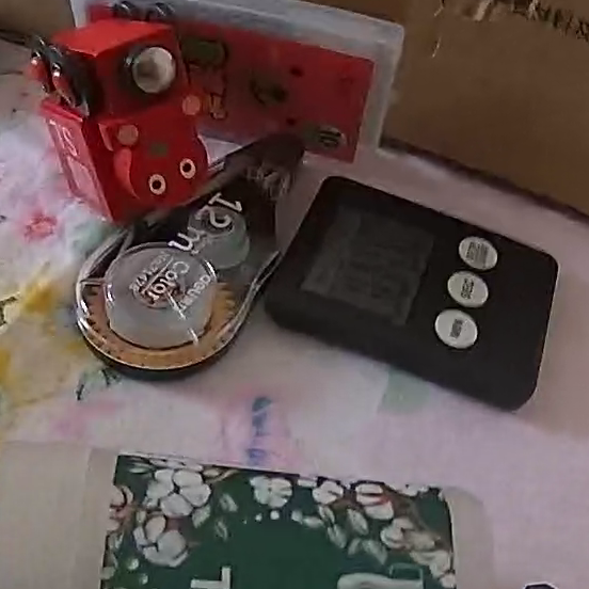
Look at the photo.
When the cardboard box at (567, 67) is moved to the black timer at (389, 280), is the motion up or down in the image?

Down.

If the robot picked up the black timer at (389, 280), which horizontal direction would it need to carry it to reach the cardboard box at (567, 67)?

Right.

Looking at the gripper camera image, is the black timer at (389, 280) wider than 31mm? Yes or no?

Yes.

